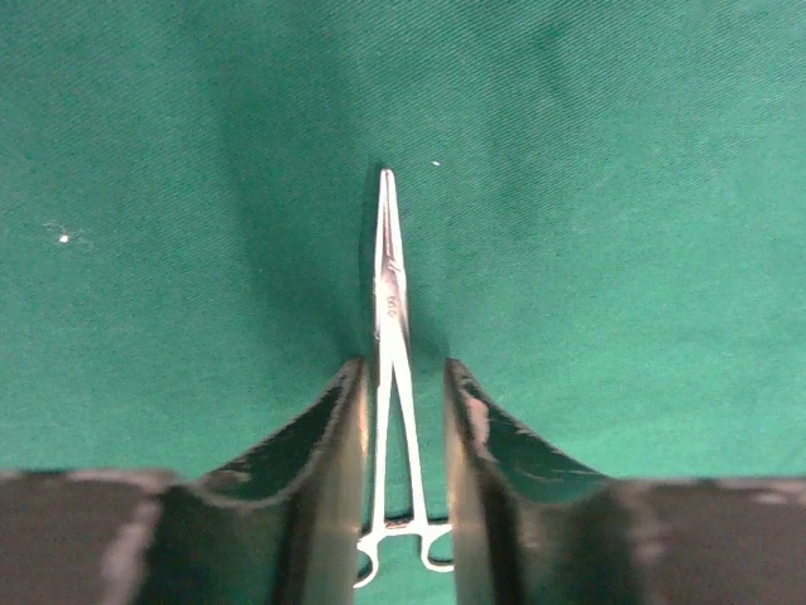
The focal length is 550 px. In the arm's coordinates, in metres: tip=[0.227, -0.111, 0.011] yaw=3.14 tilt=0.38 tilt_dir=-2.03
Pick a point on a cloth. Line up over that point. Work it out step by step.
Cloth: at (659, 158)
Where the gripper would land: (403, 372)
Gap right in the image ≈ 0.063 m
Gap up in the image ≈ 0.055 m
Image right, in the arm's axes = (cos(yaw), sin(yaw)) = (cos(3.14), sin(3.14)) = (-1.000, 0.002)
Image up, in the arm's axes = (-sin(yaw), cos(yaw)) = (-0.002, -1.000)
Move = gap right × image right + gap up × image up = 0.063 × (-1.000, 0.002) + 0.055 × (-0.002, -1.000) = (-0.063, -0.055) m
Goal = tip + move = (0.227, -0.111) + (-0.063, -0.055) = (0.164, -0.166) m
Distance to move = √((-0.063)² + (-0.055)²) = 0.084 m
Already lined up (within 0.02 m)? 0.084 ≥ 0.02, so no
